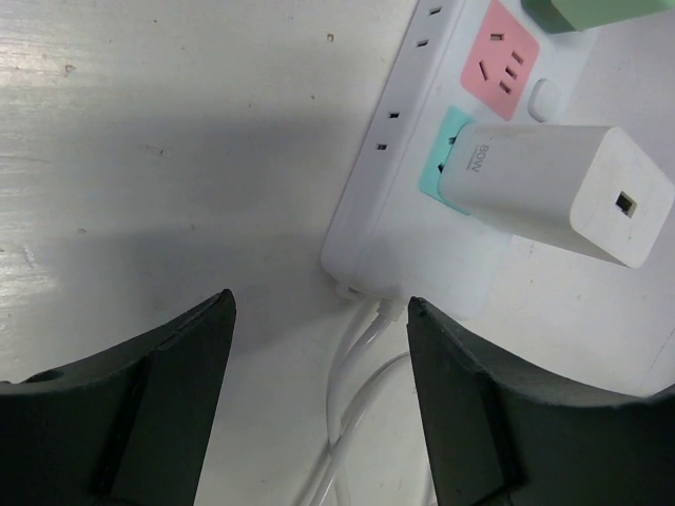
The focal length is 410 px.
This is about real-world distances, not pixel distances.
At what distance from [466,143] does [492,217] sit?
2.9 cm

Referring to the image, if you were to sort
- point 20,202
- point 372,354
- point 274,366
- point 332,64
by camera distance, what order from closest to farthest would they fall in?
point 20,202
point 332,64
point 274,366
point 372,354

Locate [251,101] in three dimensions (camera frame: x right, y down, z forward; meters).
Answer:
(-0.030, -0.055, 0.146)

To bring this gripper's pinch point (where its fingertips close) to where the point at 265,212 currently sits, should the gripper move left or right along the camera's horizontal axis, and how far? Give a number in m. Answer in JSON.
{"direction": "left", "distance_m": 0.021}

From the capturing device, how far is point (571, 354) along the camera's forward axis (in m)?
0.305

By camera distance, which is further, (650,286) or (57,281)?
(650,286)

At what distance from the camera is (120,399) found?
0.073 m

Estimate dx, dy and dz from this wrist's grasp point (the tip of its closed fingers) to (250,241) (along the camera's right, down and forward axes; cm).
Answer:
(-2.7, -2.3, 1.1)

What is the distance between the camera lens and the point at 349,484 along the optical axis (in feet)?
0.737

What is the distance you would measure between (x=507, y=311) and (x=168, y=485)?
215 millimetres

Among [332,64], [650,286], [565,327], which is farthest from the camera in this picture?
[650,286]

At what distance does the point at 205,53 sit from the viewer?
135 millimetres

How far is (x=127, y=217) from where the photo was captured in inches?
5.37

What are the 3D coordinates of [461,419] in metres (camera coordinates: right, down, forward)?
(0.027, 0.035, 0.087)

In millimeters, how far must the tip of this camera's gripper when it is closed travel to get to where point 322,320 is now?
39

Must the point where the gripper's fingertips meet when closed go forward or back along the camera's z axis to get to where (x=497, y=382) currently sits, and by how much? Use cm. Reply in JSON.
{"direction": "back", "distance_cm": 7.5}

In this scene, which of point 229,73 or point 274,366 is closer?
point 229,73

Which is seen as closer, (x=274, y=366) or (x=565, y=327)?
(x=274, y=366)

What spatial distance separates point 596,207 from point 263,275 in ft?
0.386

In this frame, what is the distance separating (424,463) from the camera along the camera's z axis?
0.252 metres

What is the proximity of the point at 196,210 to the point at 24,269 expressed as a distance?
0.180 ft

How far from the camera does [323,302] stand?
7.24 inches

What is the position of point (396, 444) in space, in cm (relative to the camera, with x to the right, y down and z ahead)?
(3.4, 10.8, 23.4)

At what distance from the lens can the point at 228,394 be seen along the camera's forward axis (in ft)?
0.567

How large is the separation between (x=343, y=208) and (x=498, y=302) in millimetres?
130

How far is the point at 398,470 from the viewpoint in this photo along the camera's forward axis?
242mm

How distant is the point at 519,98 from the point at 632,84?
0.471ft
